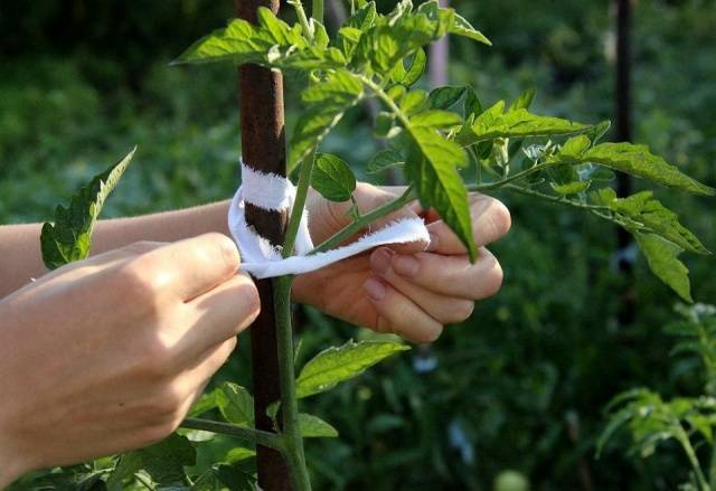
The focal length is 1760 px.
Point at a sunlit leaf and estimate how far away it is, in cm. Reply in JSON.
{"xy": [639, 166], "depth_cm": 84.1}
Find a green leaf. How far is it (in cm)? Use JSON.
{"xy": [265, 45], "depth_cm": 76.2}
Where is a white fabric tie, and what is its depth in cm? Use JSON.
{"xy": [300, 263], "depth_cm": 86.1}
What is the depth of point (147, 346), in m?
0.79
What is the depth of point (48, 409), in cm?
80.3
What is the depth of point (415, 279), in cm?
100.7
